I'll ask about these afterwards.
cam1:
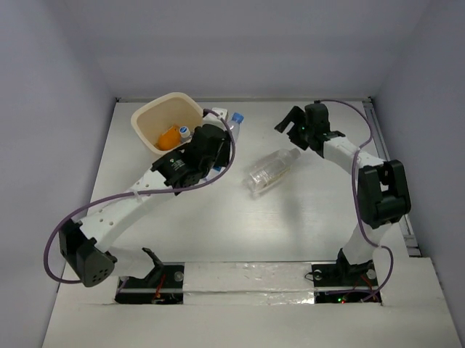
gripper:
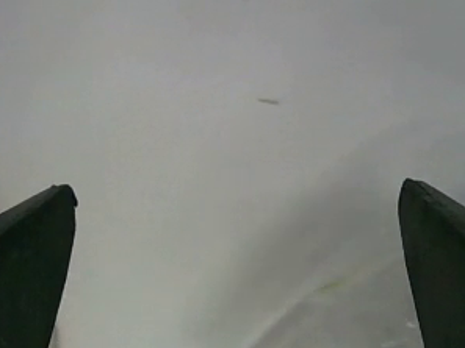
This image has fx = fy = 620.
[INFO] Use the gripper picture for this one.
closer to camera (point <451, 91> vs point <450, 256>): Point <450, 256>
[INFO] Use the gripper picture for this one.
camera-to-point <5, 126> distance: 40.7 centimetres
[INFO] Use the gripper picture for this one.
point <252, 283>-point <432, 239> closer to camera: Point <432, 239>
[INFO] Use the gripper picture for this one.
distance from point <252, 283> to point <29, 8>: 21.2 centimetres
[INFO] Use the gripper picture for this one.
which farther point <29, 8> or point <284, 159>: Point <29, 8>
